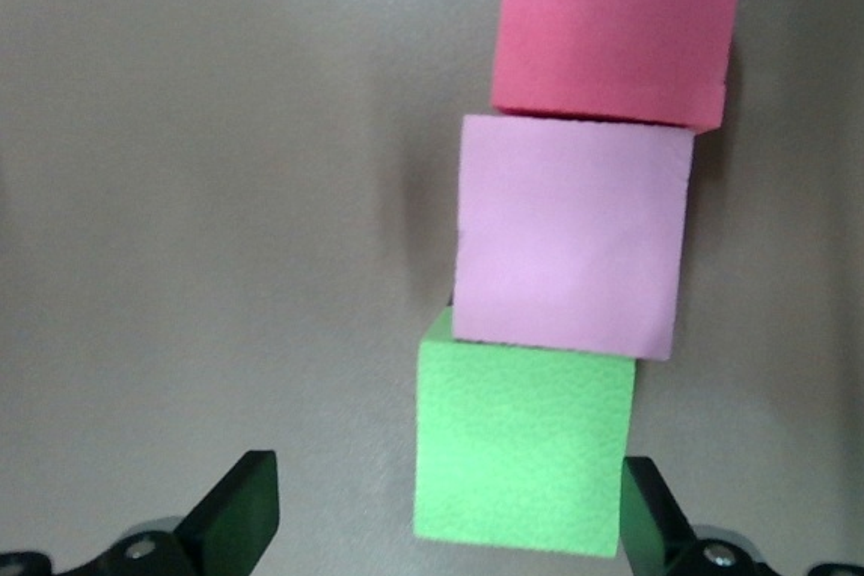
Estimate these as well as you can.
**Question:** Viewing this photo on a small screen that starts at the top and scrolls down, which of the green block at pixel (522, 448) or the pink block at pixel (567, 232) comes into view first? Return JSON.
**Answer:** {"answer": "the pink block"}

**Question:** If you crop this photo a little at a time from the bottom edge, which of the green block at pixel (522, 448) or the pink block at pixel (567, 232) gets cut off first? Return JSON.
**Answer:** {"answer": "the green block"}

